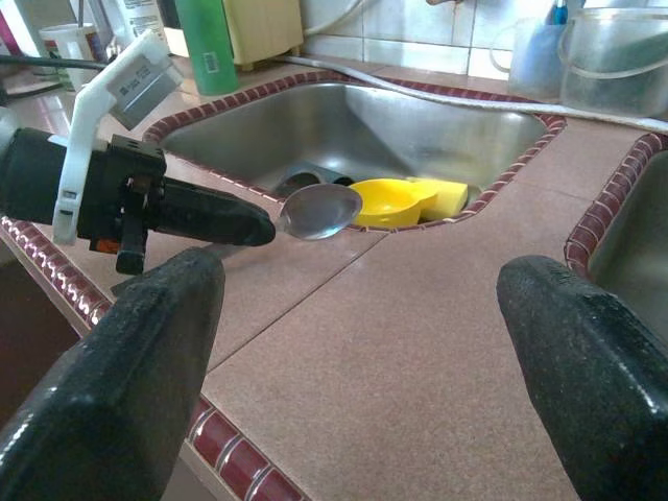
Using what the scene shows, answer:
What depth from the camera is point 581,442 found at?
68 millimetres

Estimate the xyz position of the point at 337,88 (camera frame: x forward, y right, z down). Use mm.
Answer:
(659, 5, -243)

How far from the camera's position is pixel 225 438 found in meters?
0.17

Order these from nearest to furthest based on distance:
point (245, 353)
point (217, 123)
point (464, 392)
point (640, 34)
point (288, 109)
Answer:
point (464, 392)
point (245, 353)
point (640, 34)
point (217, 123)
point (288, 109)

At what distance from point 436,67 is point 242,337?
556 millimetres

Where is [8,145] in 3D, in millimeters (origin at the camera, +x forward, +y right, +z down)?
(196, -153, -45)

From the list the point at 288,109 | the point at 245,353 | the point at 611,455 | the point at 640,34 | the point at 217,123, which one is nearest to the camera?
the point at 611,455

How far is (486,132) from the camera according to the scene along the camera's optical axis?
0.53 meters

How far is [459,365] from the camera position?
0.641ft

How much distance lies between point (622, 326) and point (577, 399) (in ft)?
0.05

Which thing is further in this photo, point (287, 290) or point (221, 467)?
point (287, 290)

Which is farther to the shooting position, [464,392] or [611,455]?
[464,392]

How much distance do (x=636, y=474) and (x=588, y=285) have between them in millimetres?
32

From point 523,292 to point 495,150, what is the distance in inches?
19.23

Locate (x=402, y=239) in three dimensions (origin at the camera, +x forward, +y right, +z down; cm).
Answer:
(28.2, 4.6, -0.2)

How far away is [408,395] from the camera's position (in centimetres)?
18.5

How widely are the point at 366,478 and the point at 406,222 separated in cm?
36.6

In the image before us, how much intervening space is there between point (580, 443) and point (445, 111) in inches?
21.21

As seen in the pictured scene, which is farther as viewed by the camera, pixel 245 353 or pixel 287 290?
pixel 287 290

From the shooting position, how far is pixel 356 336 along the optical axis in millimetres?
215

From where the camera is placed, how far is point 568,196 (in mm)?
311

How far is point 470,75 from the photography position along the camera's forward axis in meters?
0.60

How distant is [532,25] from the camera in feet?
1.53
